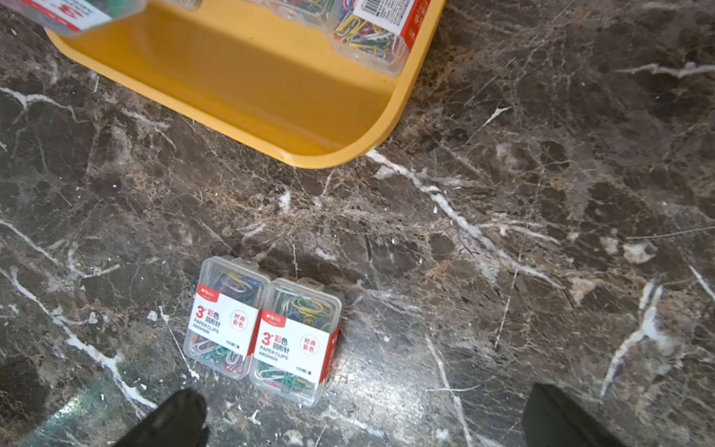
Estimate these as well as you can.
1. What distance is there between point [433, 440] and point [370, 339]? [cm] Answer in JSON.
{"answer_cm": 7.5}
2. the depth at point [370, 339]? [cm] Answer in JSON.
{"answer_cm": 23.8}
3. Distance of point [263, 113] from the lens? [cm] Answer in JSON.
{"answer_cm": 24.2}
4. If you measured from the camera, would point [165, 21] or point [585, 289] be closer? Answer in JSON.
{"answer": "point [585, 289]"}
